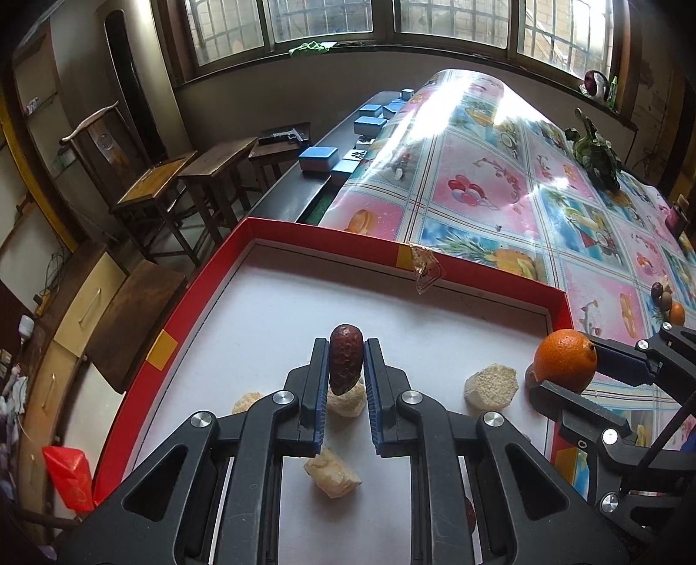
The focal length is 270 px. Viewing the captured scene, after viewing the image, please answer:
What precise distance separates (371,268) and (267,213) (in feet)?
0.436

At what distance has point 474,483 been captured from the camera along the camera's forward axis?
0.056 m

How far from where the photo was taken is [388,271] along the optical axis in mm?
195

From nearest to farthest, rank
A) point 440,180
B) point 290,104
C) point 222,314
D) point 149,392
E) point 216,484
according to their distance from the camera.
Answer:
point 216,484 < point 149,392 < point 222,314 < point 440,180 < point 290,104

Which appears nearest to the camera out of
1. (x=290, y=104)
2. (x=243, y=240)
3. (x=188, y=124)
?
(x=243, y=240)

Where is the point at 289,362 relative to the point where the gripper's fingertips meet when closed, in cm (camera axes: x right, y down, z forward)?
(-3.4, 1.4, 2.9)

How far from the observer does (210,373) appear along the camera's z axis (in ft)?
0.506

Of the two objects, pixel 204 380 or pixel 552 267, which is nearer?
pixel 204 380

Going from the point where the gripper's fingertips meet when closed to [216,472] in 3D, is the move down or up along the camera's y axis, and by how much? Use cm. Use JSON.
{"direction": "down", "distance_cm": 2.0}

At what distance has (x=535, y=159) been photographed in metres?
0.307

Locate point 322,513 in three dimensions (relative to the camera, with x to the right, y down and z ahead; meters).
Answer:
(-0.011, 0.119, 0.101)

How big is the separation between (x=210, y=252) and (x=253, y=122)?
807 millimetres

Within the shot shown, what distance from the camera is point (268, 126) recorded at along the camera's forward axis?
1.318 m

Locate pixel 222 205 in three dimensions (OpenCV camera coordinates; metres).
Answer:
(-0.570, -0.364, 1.120)

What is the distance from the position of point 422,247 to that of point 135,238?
5.188 ft

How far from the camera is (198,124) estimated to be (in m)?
1.351

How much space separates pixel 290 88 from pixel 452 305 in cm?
144.2

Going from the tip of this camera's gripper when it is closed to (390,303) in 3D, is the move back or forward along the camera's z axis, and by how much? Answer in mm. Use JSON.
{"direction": "forward", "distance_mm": 52}

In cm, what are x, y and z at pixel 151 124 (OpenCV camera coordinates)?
(-111.5, -91.6, 103.2)

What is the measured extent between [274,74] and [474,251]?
1448 millimetres

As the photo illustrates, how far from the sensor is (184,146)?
1.344m

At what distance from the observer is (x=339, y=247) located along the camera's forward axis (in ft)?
0.649

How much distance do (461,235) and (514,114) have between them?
34.0 centimetres

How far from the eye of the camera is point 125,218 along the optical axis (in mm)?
1037

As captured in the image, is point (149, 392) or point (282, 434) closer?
point (282, 434)

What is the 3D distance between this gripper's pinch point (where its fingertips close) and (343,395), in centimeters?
2.2

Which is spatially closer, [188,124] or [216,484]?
[216,484]
